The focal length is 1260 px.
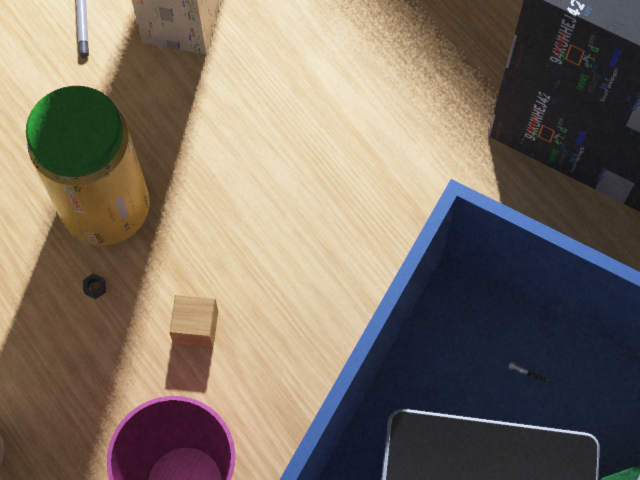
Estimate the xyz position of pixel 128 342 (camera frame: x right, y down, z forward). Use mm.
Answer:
(-145, 78, 958)

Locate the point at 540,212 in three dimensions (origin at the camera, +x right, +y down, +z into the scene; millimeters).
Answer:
(174, -22, 997)

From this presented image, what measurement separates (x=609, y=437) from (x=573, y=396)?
0.129 feet

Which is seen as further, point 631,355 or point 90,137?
point 631,355

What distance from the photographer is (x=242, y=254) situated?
3.230 ft

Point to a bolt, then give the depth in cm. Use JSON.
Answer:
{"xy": [525, 371], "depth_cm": 93.9}

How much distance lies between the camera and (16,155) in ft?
3.34

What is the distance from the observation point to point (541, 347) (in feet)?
3.12

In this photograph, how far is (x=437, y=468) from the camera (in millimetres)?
863

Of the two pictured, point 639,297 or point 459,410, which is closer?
point 639,297

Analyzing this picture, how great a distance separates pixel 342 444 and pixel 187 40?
35.5cm

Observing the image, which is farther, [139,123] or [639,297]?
[139,123]

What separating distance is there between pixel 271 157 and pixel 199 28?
118 millimetres

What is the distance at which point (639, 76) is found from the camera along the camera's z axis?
84.0 centimetres

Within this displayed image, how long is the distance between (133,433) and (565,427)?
316 millimetres

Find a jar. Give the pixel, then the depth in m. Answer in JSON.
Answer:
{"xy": [88, 164], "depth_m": 0.859}

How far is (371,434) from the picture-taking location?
92.8cm

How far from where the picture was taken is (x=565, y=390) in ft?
3.08

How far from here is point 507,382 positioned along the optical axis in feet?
3.09
